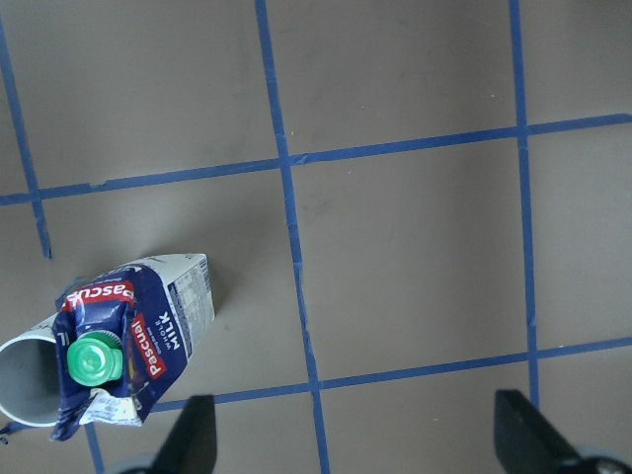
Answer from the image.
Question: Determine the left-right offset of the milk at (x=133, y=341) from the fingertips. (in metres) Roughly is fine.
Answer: 0.13 m left.

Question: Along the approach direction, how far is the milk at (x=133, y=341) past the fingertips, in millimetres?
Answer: 134 mm.

